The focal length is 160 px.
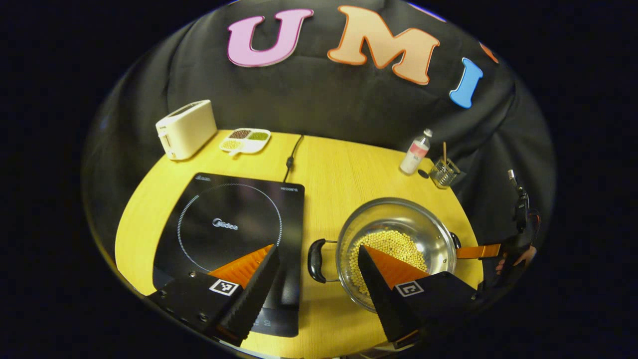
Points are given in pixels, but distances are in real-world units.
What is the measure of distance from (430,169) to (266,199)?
0.602 m

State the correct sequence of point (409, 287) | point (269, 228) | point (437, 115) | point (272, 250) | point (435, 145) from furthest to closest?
point (435, 145) > point (437, 115) > point (269, 228) > point (272, 250) > point (409, 287)

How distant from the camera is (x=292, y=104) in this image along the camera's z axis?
18.07 inches

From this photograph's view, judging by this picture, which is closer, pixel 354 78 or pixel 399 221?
pixel 399 221

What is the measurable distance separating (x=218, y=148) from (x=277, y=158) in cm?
22.3

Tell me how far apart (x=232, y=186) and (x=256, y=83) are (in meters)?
0.389

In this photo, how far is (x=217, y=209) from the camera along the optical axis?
24.0 centimetres

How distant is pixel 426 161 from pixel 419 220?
429mm

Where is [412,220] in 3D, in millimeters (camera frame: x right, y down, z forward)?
(193, 89, 285)

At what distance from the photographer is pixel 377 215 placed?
0.278 metres

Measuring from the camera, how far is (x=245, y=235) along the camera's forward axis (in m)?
0.217

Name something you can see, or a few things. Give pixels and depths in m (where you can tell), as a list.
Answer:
- flat black glass induction cooktop (234, 234)
- wooden stick (444, 153): 0.437 m
- round stainless-steel pot (394, 249): 0.258 m
- cream toaster (185, 128)
- pink label (414, 152): 0.405 m
- pale yellow wooden table (344, 169): 0.455 m

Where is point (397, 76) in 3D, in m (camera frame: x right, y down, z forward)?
(0.239, -0.371, 0.343)

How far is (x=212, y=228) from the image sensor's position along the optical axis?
0.211 m

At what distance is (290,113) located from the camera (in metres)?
0.483

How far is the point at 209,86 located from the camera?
1.194ft

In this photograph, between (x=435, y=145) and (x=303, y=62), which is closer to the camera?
(x=303, y=62)

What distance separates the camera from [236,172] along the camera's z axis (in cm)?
37.6
